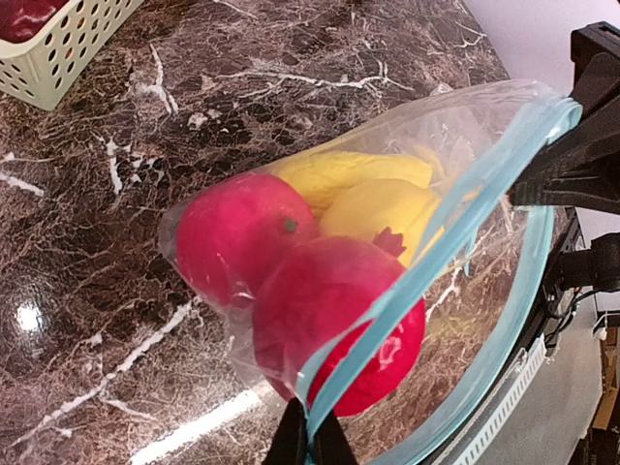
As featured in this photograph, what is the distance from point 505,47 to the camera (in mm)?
518

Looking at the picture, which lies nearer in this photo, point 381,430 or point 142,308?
point 142,308

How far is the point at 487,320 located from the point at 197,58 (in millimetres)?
404

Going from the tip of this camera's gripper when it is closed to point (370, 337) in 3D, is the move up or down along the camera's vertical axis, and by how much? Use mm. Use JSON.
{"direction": "up", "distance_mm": 29}

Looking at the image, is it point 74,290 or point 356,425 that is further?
point 74,290

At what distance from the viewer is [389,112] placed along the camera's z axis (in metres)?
0.314

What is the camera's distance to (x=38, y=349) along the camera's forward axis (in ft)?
0.510

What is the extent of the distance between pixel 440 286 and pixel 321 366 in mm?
267

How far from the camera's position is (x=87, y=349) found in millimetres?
171

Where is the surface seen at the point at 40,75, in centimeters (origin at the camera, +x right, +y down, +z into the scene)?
(-15.2, -9.2, 13.6)

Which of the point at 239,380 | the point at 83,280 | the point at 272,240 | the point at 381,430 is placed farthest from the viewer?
the point at 381,430

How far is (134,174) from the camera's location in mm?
203

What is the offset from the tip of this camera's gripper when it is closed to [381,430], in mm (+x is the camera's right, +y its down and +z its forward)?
(68, 120, 161)

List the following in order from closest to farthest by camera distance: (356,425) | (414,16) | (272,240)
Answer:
(356,425), (272,240), (414,16)

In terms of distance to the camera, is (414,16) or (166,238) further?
(414,16)

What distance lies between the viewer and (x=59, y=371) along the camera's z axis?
0.159m

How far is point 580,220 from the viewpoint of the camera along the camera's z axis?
0.564m

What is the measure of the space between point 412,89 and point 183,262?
32.0cm

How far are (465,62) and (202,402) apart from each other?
1.816ft

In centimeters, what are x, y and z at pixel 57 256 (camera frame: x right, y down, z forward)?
(-15.5, 1.4, 17.2)

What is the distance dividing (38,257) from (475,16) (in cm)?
77.1

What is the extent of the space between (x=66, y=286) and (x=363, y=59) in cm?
34.2

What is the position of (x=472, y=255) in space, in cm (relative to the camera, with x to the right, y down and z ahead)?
(19.3, 2.4, 34.3)

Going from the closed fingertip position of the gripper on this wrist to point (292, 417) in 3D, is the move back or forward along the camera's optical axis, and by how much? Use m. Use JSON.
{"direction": "back", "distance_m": 0.020}

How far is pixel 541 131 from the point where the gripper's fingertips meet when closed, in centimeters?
12.2

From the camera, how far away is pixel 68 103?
18.6cm

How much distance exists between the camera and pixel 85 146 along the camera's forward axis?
0.190m
